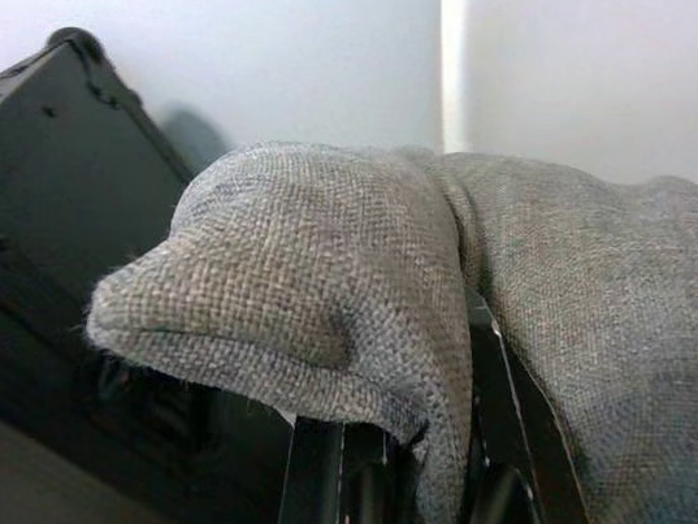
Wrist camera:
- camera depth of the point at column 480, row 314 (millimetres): 81
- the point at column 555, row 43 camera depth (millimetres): 339
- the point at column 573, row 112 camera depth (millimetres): 357
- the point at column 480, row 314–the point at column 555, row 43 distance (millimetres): 322
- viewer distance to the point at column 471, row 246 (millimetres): 101
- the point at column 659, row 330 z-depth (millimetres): 78
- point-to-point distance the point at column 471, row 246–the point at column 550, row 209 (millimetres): 19
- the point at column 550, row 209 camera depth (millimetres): 105
